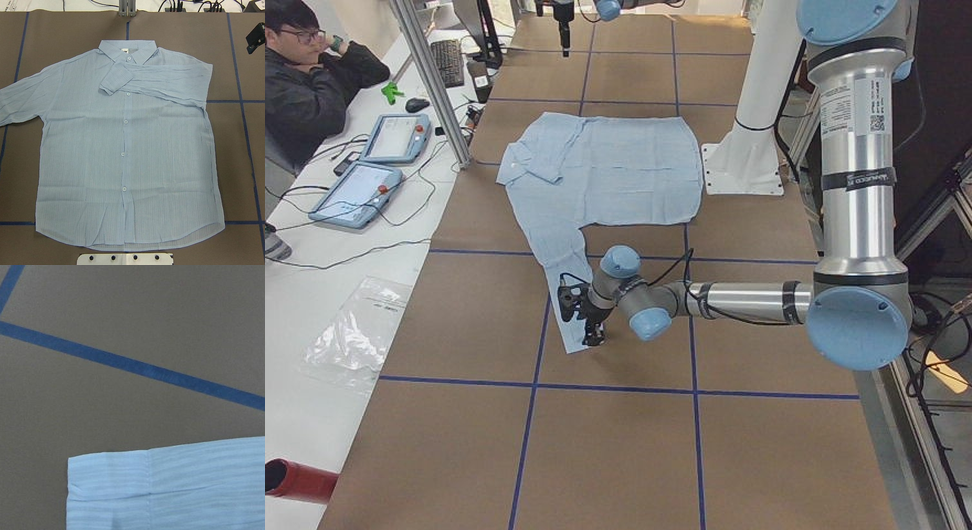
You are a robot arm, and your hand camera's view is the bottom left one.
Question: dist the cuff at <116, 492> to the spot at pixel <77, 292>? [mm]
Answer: Close to 145mm.

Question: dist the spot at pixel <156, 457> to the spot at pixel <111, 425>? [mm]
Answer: Close to 35mm.

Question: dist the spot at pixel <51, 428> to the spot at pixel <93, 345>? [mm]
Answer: Close to 65mm.

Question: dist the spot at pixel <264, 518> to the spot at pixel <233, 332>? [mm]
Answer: Close to 126mm.

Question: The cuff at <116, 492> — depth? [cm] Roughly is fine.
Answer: About 18cm from the camera.

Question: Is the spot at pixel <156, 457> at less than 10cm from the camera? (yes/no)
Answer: no

